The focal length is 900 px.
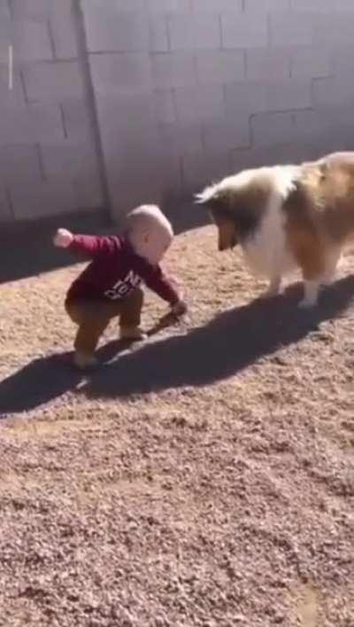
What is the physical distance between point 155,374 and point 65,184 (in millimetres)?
2380

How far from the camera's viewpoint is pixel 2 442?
10.5 ft

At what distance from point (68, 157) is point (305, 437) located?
3123mm

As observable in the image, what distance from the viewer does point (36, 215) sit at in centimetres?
564

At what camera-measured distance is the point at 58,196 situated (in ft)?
18.6

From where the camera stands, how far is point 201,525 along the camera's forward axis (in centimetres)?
267

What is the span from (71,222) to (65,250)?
0.50 m

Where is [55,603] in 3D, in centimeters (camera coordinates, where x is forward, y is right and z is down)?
(240, -32, 77)

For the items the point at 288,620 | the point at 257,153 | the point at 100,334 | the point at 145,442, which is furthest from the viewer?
the point at 257,153

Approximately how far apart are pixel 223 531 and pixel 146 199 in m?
3.52

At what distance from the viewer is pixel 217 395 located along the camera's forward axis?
11.2 feet

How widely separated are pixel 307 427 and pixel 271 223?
109 cm

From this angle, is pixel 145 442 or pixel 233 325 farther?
pixel 233 325

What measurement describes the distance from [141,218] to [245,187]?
1.84 feet

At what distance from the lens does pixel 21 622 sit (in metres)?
2.35

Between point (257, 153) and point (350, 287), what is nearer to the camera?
point (350, 287)

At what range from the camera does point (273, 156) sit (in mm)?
6465

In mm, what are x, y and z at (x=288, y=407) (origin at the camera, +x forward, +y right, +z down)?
(3281, 409, 343)

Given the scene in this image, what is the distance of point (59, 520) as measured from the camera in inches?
107

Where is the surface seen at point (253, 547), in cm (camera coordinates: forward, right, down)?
(256, 22, 67)

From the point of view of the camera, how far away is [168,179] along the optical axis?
19.8 feet

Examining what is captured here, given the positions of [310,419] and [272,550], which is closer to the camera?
[272,550]

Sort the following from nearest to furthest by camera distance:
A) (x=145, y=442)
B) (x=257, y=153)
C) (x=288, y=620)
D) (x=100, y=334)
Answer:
(x=288, y=620) < (x=145, y=442) < (x=100, y=334) < (x=257, y=153)
